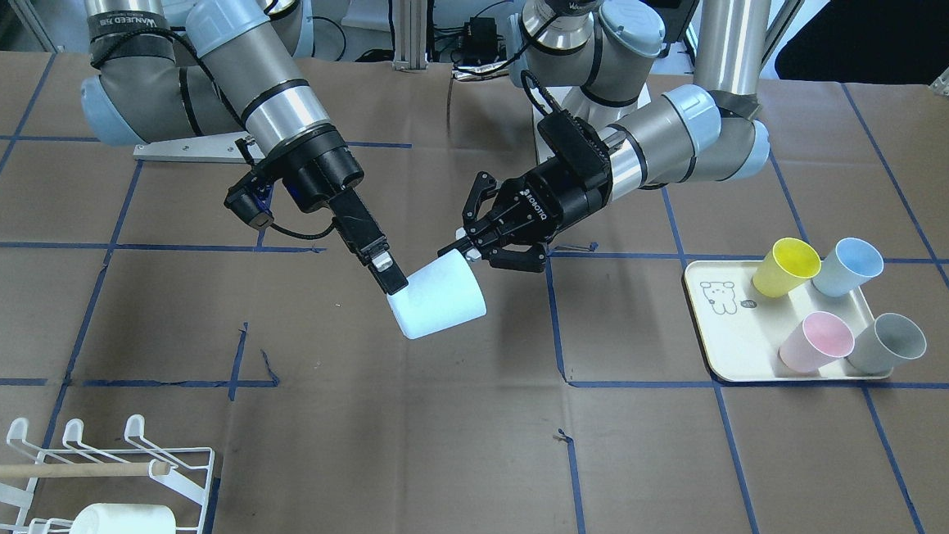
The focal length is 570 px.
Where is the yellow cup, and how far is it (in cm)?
(790, 261), 94.4 cm
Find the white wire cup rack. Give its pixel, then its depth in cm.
(47, 491), 74.9 cm
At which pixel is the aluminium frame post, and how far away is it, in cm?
(410, 15), 109.1 cm
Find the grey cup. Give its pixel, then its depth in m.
(893, 338), 0.880 m
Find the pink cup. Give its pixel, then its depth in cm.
(821, 337), 88.1 cm
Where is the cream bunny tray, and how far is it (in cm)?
(743, 332), 91.9 cm
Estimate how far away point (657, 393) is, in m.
0.86
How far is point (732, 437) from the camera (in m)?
0.83
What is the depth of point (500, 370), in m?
0.87
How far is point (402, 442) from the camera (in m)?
0.81
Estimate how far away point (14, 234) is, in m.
0.95
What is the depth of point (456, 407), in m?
0.84
